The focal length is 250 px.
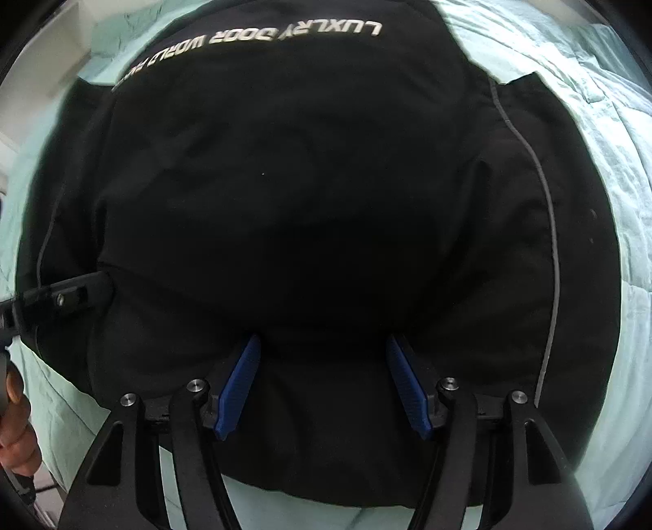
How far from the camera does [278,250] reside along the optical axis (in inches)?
5.08

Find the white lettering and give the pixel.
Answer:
(253, 39)

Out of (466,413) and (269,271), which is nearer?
(466,413)

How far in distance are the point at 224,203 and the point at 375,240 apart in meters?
0.083

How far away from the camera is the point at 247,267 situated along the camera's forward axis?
131 millimetres

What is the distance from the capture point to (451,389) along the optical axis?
0.077m

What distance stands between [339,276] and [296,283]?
0.023 metres

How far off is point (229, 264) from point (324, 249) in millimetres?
52

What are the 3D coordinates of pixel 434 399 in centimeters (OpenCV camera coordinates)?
(3.9, 4.6, 7.7)

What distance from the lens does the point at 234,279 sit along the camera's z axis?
5.19 inches

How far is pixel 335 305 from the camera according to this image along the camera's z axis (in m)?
0.135

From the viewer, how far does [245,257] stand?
12.9 cm

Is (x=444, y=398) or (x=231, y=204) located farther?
(x=231, y=204)

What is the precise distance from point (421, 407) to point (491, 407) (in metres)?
0.028

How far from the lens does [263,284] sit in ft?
0.434

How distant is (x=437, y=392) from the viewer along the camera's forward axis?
0.079 m

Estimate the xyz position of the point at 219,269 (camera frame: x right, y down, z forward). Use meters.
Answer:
(-0.058, -0.001, 0.130)

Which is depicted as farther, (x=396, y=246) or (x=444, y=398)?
(x=396, y=246)
